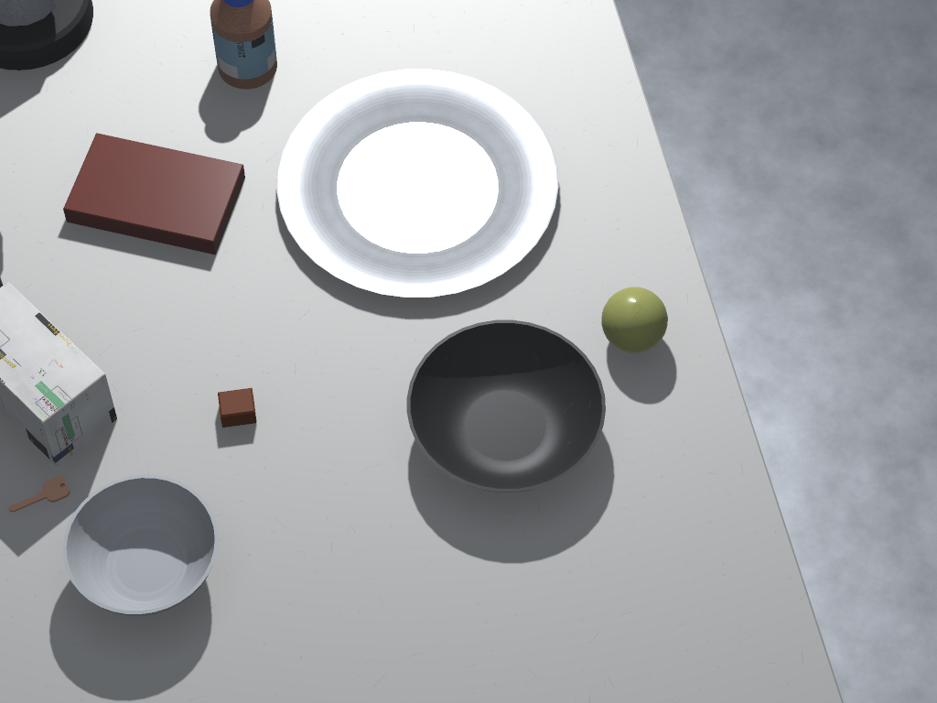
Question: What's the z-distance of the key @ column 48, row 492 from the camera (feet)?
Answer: I'd say 5.8 ft.

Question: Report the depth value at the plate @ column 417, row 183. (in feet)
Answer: 6.4 ft, roughly.

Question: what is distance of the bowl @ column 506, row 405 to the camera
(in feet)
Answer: I'd say 6.0 ft.

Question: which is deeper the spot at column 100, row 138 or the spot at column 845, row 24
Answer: the spot at column 845, row 24

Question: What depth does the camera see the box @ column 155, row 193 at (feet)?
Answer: I'd estimate 6.3 ft.

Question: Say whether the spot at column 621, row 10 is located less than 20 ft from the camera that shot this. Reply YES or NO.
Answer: YES

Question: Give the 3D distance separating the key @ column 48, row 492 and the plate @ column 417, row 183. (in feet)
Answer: They're about 1.4 ft apart.

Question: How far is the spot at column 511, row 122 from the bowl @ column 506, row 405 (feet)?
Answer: Best guess: 1.0 ft.

